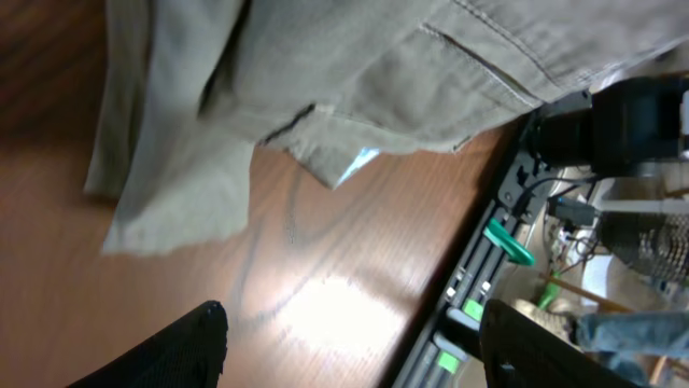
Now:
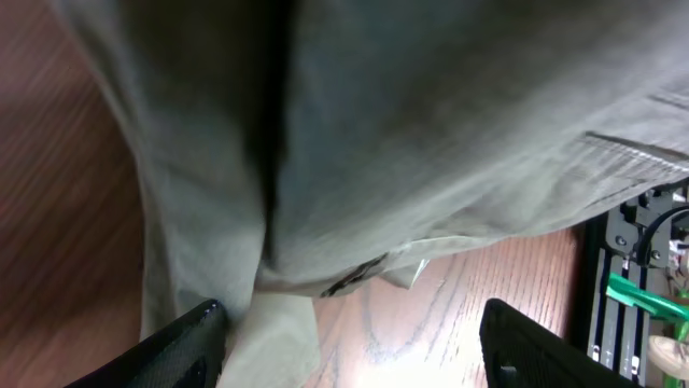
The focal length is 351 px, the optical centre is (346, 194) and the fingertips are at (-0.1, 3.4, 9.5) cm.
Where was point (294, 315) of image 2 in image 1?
[231, 174]
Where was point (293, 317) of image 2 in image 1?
[229, 176]
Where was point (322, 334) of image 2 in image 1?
[250, 207]
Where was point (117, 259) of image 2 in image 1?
[68, 95]
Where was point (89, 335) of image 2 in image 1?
[25, 161]
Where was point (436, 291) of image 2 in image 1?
[355, 198]
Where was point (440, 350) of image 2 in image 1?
[344, 246]
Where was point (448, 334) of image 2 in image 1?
[354, 235]
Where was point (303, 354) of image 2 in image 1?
[232, 211]
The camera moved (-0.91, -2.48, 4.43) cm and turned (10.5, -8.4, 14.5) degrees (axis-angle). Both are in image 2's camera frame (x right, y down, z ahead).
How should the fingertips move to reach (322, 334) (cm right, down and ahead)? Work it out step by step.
Same point in image 1: (250, 207)
Lens distortion: small
With the camera's turn undone = (250, 207) rotated by (-10.5, 8.4, -14.5) degrees = (316, 288)
Disparity in y = 288 - 334 = -46 px
Pixels from centre = 288 - 194 = 94 px
Depth = (focal length * move down - pixels from centre * move ahead) / disparity = (351 * (-2.48) - 94 * 4.43) / (-46) = (-870.48 - 416.42) / (-46) = -1286.9 / (-46) = 28.0 cm
Right of the camera ≈ -2.0 cm
Down from the camera ≈ 11.3 cm
From the fingertips = (right, down, depth) - fingertips = (-2.0, 11.3, 28.0) - (-0.1, 3.4, 9.5) = (-1.9, 7.9, 18.5) cm
If I closed now, would that point be between the fingertips? no
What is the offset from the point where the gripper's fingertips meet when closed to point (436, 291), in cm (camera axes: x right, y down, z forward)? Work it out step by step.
Same point in image 1: (355, 198)
Lens distortion: small
With the camera's turn undone = (355, 198) rotated by (-10.5, 8.4, -14.5) degrees = (416, 254)
Disparity in y = 254 - 291 = -37 px
Pixels from centre = 254 - 194 = 60 px
Depth = (focal length * move down - pixels from centre * move ahead) / disparity = (351 * (-2.48) - 60 * 4.43) / (-37) = (-870.48 - 265.8) / (-37) = -1136.28 / (-37) = 30.7 cm
Right of the camera = (x - centre x) * depth / focal length = (436 - 346) * 30.7 / 351 = 7.9 cm
Down from the camera = (y - centre y) * depth / focal length = (291 - 194) * 30.7 / 351 = 8.5 cm
From the fingertips = (right, down, depth) - fingertips = (7.9, 8.5, 30.7) - (-0.1, 3.4, 9.5) = (8.0, 5.1, 21.2) cm
If I closed now, would that point be between the fingertips? no
